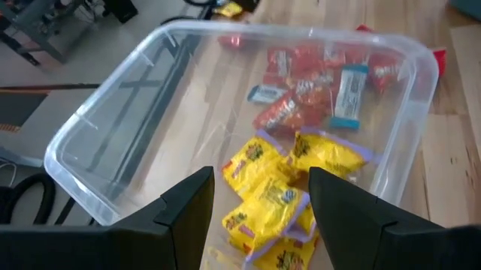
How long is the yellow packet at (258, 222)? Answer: ~79 mm
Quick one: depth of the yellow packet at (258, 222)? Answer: ~223 mm
